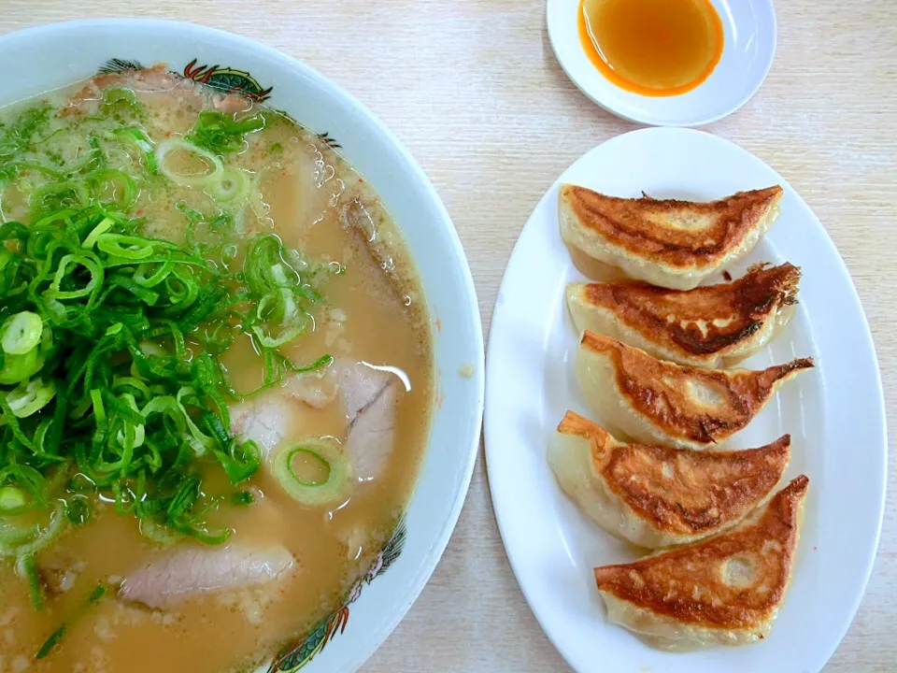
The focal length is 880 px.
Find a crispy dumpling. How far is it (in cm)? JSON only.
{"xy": [661, 482], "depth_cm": 31.2}
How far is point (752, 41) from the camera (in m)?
0.369
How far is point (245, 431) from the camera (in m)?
0.295
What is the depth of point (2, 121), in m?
0.312
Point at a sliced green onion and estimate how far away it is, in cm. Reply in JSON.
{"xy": [313, 463], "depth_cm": 29.9}
